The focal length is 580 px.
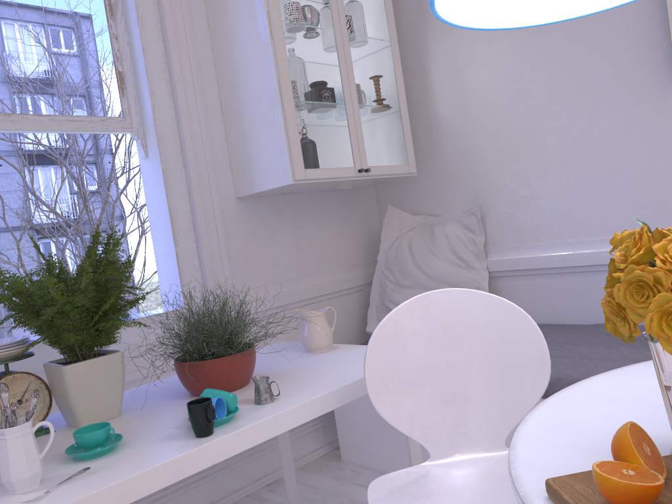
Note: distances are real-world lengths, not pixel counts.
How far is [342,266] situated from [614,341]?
4.46 ft

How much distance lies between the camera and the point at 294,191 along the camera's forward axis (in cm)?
275

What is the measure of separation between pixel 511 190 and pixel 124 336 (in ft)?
5.83

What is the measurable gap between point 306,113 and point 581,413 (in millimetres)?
1668

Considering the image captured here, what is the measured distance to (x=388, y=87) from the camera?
2.76m

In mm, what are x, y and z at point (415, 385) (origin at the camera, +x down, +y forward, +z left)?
(326, 1421, -195)

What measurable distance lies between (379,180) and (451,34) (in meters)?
0.77

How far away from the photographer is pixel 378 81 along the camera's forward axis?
2717 mm

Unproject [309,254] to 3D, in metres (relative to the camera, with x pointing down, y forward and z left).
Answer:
(0.01, 2.86, 0.13)

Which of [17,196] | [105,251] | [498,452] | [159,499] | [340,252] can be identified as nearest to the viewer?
[498,452]

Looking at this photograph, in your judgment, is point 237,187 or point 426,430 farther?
point 237,187

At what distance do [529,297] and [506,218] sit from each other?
381 mm

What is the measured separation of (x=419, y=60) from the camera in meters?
2.92

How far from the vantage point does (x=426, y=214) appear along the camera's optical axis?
302 centimetres

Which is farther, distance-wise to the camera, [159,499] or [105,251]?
[159,499]

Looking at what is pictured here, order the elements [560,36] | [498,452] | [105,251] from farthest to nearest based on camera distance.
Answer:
[560,36] > [105,251] > [498,452]

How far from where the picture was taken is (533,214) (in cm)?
261

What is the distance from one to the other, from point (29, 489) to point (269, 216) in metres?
1.72

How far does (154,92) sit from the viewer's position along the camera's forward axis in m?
2.38

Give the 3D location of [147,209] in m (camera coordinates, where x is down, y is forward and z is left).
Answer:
(-0.18, 2.50, 0.81)

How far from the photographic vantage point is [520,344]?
139 cm

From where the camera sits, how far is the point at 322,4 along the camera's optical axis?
98.1 inches
